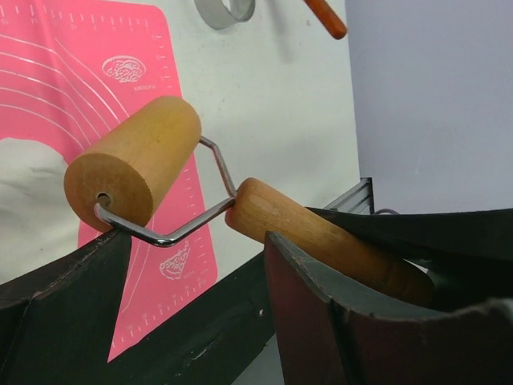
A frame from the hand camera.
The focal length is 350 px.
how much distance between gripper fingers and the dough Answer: About 16.1 centimeters
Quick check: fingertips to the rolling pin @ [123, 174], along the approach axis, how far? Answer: About 1.4 centimeters
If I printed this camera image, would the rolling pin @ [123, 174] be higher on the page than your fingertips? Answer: Yes
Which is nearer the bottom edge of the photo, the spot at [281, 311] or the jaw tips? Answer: The spot at [281, 311]
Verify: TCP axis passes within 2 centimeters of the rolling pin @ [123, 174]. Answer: No
